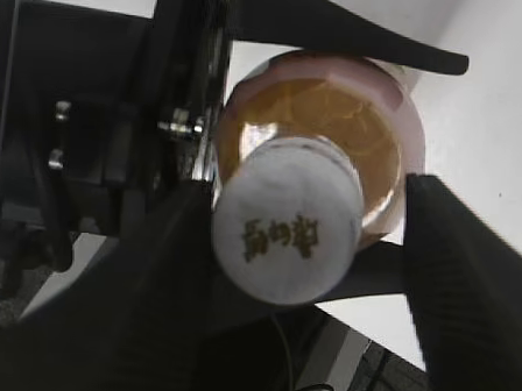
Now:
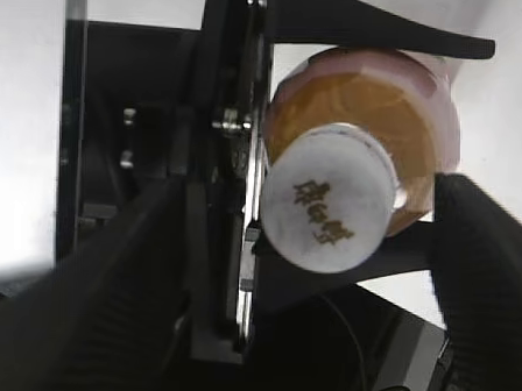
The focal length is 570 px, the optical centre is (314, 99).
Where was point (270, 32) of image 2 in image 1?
[232, 27]
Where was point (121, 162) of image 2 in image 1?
[49, 161]
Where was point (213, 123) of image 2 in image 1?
[160, 124]
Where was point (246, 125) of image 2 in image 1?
[197, 128]
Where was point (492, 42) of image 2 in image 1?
[466, 58]
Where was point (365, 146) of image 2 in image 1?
[331, 162]
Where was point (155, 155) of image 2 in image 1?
[90, 157]
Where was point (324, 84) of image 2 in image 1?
[287, 89]
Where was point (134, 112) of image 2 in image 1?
[69, 106]
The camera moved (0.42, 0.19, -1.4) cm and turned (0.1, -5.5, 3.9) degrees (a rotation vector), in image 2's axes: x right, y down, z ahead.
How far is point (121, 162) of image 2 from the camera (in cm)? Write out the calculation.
Same point in image 1: (49, 161)
Lens distortion: small
Corrected for the turn = (49, 161) rotated by (-0.1, 5.5, -3.9) degrees = (117, 175)
Disparity in y = 175 − 162 = 13 px
Pixels from centre = 175 − 99 = 76 px
Depth = (focal length × move down − pixels from centre × move ahead) ÷ disparity = (570 × 0.19 − 76 × (-1.4)) ÷ 13 = (108.3 − (-106.4)) ÷ 13 = 214.7 ÷ 13 = 16.5 cm
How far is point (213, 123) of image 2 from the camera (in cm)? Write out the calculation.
Same point in image 1: (160, 124)
Lens distortion: small
Corrected for the turn = (160, 124) rotated by (-0.1, 5.5, -3.9) degrees = (219, 133)
Disparity in y = 133 − 123 = 10 px
Pixels from centre = 133 − 99 = 34 px
Depth = (focal length × move down − pixels from centre × move ahead) ÷ disparity = (570 × 0.19 − 34 × (-1.4)) ÷ 10 = (108.3 − (-47.6)) ÷ 10 = 155.9 ÷ 10 = 15.6 cm
